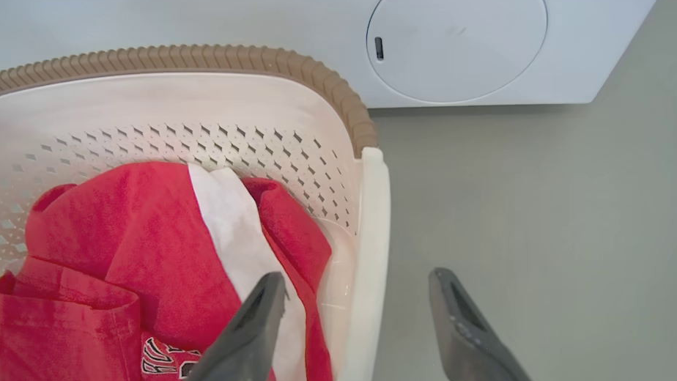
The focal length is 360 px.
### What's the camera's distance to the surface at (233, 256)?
The depth is 20.9 cm.

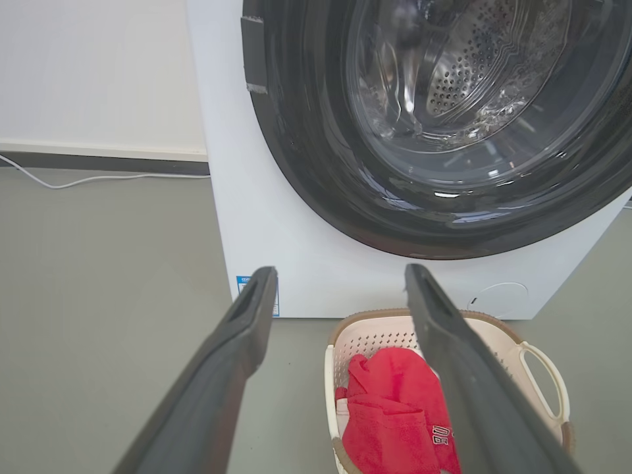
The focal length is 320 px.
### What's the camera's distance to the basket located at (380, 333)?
The depth is 49.3 cm.

